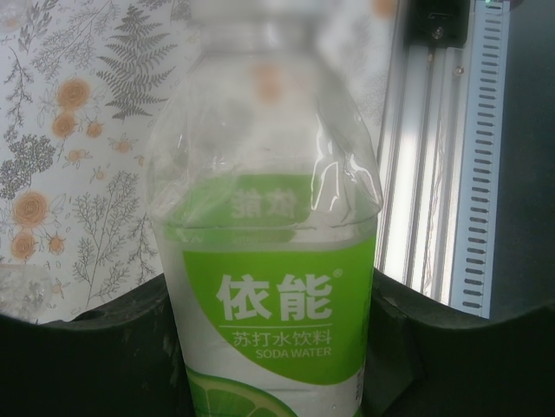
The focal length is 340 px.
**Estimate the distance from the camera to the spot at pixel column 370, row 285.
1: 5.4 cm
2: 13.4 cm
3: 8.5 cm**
3

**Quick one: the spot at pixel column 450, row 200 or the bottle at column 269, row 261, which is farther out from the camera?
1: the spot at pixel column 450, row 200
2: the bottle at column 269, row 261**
1

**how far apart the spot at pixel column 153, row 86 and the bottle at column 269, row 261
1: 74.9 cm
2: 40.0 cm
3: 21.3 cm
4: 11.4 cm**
2

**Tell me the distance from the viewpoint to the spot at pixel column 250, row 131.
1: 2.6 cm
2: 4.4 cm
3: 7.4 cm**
3

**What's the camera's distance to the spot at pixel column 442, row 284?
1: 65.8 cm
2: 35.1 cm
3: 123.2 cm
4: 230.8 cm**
2

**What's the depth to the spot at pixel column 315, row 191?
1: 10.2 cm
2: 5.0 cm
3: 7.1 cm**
3

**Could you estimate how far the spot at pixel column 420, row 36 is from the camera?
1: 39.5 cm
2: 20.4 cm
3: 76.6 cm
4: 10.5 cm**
1

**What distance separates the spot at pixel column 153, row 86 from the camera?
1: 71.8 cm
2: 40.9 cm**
2

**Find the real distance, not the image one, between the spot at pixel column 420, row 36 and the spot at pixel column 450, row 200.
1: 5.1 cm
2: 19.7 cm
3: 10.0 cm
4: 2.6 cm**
2

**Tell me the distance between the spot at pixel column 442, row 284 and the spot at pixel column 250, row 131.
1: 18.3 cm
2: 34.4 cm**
2

